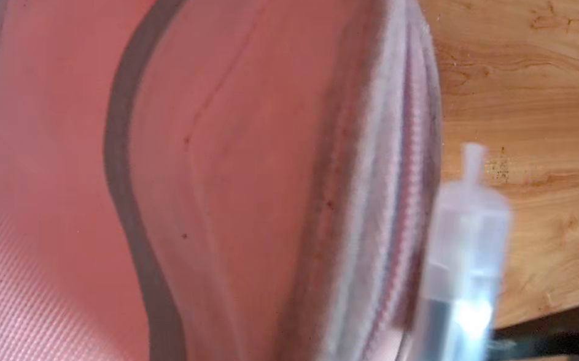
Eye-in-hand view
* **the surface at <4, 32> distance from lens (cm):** 16
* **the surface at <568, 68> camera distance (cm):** 50
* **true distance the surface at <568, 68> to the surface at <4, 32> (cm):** 57
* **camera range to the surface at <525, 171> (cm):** 46
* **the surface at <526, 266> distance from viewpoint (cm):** 47
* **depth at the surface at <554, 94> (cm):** 49
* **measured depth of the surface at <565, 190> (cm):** 51
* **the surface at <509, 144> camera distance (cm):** 45
